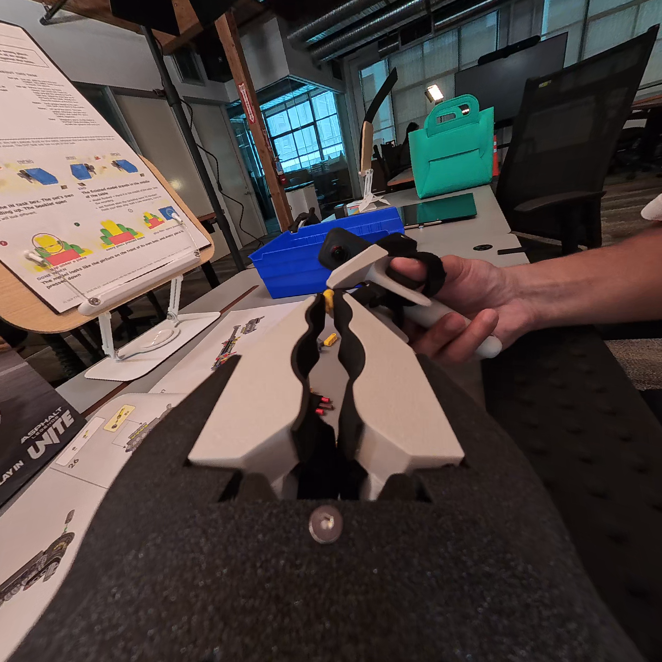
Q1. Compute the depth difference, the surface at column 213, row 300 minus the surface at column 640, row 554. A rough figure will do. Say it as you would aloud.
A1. twenty-three inches

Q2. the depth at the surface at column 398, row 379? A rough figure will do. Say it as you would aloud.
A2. three inches

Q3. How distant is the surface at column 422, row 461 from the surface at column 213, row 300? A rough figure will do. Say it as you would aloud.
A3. twenty-nine inches

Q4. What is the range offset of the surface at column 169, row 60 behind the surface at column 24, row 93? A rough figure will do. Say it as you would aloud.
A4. one hundred forty-seven inches

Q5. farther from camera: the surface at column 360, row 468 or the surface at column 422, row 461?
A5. the surface at column 360, row 468

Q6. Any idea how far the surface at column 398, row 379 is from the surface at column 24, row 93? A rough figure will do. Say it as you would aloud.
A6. twenty-eight inches

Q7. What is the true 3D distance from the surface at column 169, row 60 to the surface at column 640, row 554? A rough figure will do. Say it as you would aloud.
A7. two hundred forty-nine inches

